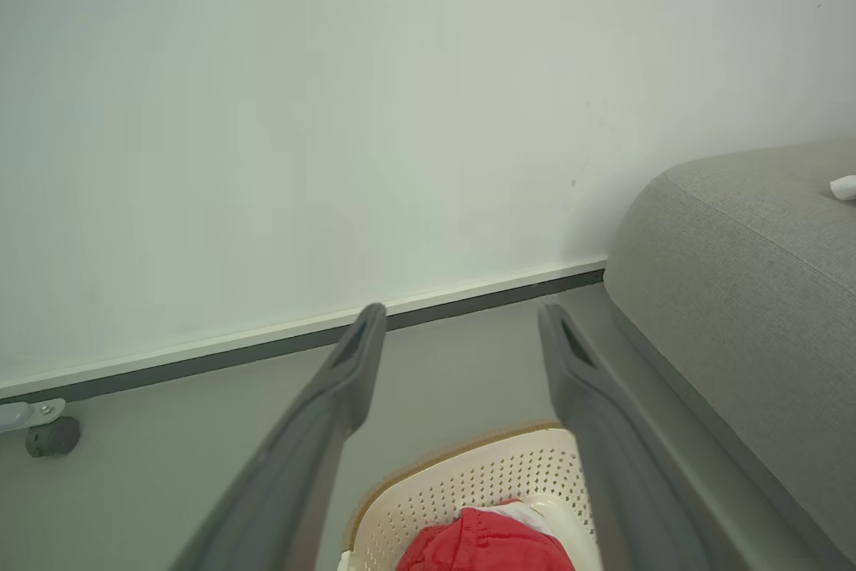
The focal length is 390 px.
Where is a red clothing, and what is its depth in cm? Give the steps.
Position in the image: (485, 544)
Edge pixels: (414, 539), (556, 539)
Size in the image = 556 - 414 = 142 px
Real size ≈ 16.7 cm
Depth = focal length * real size / size in the image = 390 * 16.7 / 142 = 45.9 cm
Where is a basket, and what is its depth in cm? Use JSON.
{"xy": [517, 465], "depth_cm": 46.6}
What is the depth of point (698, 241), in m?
0.487
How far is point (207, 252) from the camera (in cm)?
54.2
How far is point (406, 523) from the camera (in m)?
0.423
